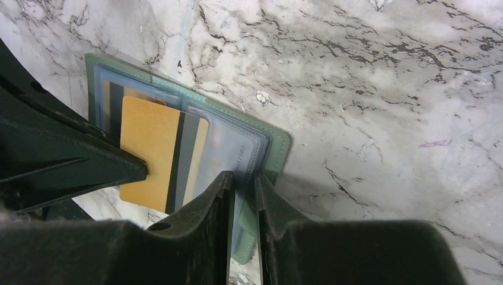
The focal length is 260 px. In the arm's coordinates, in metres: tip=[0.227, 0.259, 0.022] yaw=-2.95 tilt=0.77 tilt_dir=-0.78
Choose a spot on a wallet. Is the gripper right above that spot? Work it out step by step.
Wallet: pixel (278, 149)
Where the gripper would land: (249, 173)
Error right in the image ≈ 0.017 m
Error up in the image ≈ 0.016 m
Image right, in the arm's axes = (cos(yaw), sin(yaw)) = (cos(-2.95), sin(-2.95)) = (-0.982, -0.190)
Image up, in the arm's axes = (-sin(yaw), cos(yaw)) = (0.190, -0.982)
Move = error right × image right + error up × image up = 0.017 × (-0.982, -0.190) + 0.016 × (0.190, -0.982) = (-0.014, -0.019) m
Target = tip + move = (0.227, 0.259) + (-0.014, -0.019) = (0.213, 0.240) m
Length of the move = √((-0.014)² + (-0.019)²) = 0.024 m
Lined up (within 0.02 m)? 0.024 ≥ 0.02, so no
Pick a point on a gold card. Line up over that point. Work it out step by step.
Gold card: pixel (150, 149)
Where the gripper would land: (249, 173)
Error right in the image ≈ -0.068 m
Error up in the image ≈ 0.009 m
Image right, in the arm's axes = (cos(yaw), sin(yaw)) = (cos(-2.95), sin(-2.95)) = (-0.982, -0.190)
Image up, in the arm's axes = (-sin(yaw), cos(yaw)) = (0.190, -0.982)
Move = error right × image right + error up × image up = -0.068 × (-0.982, -0.190) + 0.009 × (0.190, -0.982) = (0.068, 0.004) m
Target = tip + move = (0.227, 0.259) + (0.068, 0.004) = (0.295, 0.263) m
Length of the move = √(0.068² + 0.004²) = 0.068 m
Lined up already (within 0.02 m)? 0.068 ≥ 0.02, so no
